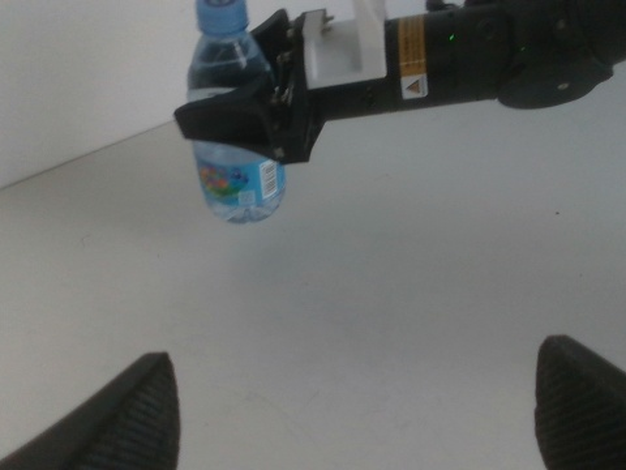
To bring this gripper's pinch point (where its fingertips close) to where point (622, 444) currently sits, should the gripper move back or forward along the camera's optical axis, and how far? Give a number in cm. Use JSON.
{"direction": "back", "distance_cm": 3.4}

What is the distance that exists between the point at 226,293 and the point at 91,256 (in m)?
0.135

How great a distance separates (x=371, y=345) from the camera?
1.421 feet

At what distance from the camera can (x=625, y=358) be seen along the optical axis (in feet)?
1.313

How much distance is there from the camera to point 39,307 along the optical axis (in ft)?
1.637

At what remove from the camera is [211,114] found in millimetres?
354

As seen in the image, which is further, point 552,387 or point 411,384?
point 411,384

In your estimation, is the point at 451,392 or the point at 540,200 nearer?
the point at 451,392

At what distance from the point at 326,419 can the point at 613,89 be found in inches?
18.29

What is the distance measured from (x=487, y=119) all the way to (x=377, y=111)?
11.16 inches

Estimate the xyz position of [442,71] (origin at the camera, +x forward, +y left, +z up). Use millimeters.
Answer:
(335, -74, 94)

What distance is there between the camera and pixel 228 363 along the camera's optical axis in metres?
0.438

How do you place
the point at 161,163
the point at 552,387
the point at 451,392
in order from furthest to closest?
the point at 161,163
the point at 451,392
the point at 552,387

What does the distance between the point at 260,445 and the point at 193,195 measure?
0.265 m

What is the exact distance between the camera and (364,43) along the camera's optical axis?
334 millimetres

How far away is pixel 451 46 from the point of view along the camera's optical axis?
329 mm

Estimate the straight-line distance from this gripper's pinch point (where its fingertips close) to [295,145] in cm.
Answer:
25.0

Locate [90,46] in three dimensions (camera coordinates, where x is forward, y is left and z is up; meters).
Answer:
(0.558, 0.204, 0.174)

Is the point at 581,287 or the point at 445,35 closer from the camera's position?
the point at 445,35

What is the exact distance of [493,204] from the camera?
51.7 cm

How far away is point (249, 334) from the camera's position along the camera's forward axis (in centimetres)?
45.3

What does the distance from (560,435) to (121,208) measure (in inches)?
20.47

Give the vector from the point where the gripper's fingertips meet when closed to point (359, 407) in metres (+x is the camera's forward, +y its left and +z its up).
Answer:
(0.281, -0.021, -0.086)

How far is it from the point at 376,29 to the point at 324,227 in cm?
22.2

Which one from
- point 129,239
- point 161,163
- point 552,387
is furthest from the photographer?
point 161,163

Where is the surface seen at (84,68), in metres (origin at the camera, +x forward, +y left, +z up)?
(0.568, 0.214, 0.156)

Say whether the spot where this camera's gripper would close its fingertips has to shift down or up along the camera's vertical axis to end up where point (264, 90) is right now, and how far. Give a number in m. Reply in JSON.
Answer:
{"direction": "up", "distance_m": 0.115}
